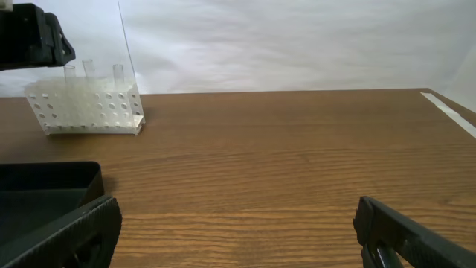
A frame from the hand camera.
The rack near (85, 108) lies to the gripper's left.
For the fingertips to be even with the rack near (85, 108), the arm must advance 300 millimetres.
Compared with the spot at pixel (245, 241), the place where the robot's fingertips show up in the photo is higher.
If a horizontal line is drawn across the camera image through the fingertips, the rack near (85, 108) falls above it.
